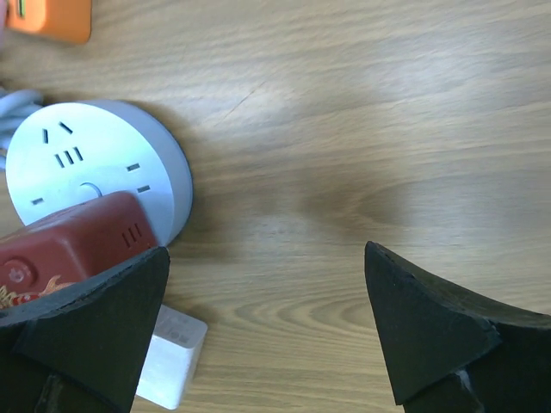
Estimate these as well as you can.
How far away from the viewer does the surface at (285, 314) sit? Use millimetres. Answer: about 221 millimetres
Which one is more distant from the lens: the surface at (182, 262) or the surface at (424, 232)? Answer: the surface at (182, 262)
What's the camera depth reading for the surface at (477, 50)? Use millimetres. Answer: about 161 millimetres
